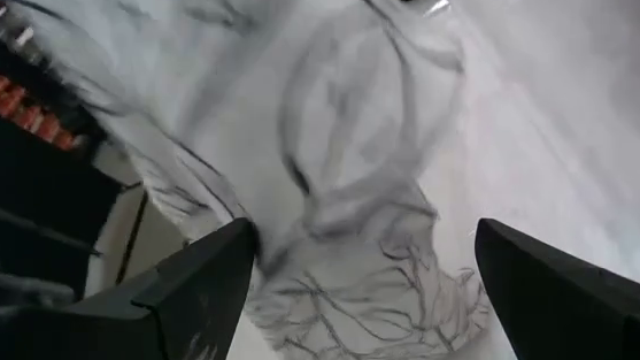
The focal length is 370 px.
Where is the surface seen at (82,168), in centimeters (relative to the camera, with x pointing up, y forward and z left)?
(8.1, 262.1, 165.7)

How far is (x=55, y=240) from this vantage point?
2.161 meters

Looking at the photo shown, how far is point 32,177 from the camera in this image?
2324 mm

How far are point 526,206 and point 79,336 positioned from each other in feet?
1.133

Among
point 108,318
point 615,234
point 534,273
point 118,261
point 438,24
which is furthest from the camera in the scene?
point 118,261

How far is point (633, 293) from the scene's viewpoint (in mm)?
63

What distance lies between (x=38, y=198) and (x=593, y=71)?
2.741 m

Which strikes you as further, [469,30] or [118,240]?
[118,240]

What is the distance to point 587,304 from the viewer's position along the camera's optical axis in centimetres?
6.3

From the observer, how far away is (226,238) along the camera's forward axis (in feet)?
0.290

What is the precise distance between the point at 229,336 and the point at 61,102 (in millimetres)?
913

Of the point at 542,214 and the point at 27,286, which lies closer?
the point at 542,214

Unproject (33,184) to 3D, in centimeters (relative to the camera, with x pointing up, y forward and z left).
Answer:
(-2.8, 230.2, 174.7)

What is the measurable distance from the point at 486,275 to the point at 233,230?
67 mm

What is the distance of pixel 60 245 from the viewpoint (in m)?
2.166

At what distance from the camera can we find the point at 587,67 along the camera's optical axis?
0.361 metres

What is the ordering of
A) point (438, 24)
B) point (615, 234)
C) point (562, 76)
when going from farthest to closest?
point (438, 24) > point (562, 76) > point (615, 234)

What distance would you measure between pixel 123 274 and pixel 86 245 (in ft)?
1.609

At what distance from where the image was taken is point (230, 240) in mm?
87

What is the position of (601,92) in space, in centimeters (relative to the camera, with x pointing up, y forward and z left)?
(8.3, 33.9, -26.6)

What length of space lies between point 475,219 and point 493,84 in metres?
0.174

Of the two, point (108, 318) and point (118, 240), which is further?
point (118, 240)

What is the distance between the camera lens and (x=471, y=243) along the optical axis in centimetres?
32.8
